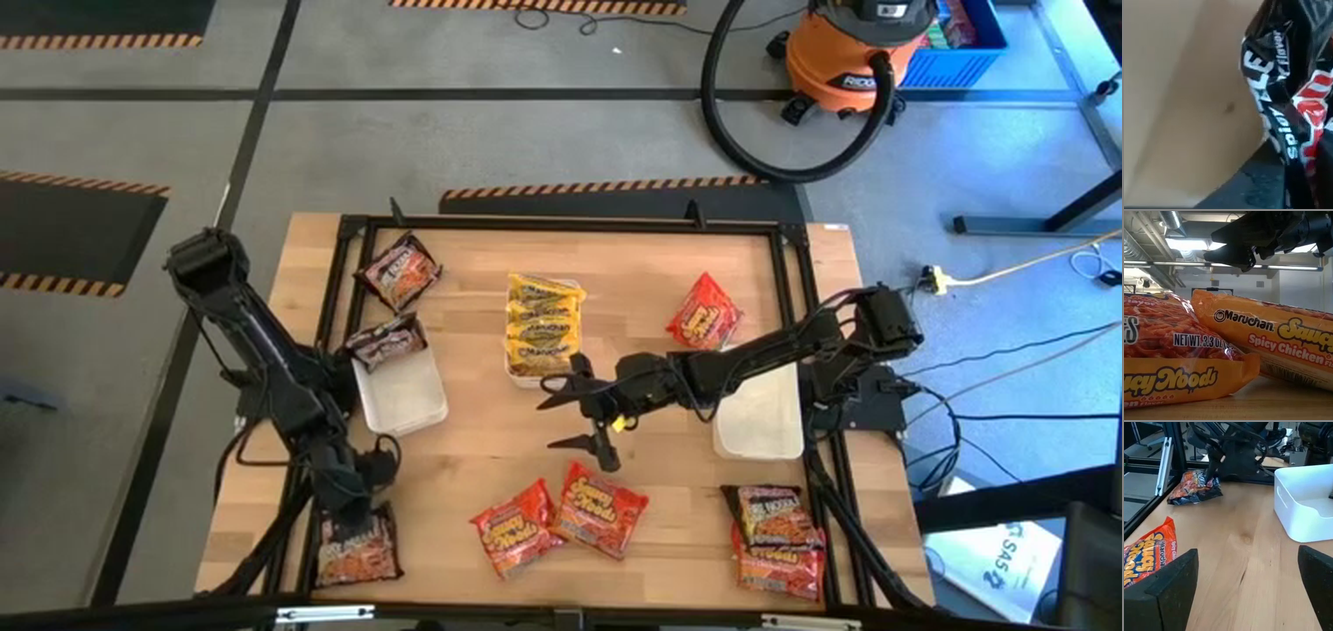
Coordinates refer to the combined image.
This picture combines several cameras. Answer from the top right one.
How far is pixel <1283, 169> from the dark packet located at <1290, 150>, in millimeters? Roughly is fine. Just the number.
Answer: 10
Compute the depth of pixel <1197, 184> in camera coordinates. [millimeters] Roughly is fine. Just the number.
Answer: 142
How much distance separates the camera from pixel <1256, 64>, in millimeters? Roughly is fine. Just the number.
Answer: 82
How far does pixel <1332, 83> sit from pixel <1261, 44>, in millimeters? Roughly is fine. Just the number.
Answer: 22
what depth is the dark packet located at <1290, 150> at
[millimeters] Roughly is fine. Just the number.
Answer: 83
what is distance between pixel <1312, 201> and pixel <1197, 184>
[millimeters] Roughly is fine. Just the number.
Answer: 65
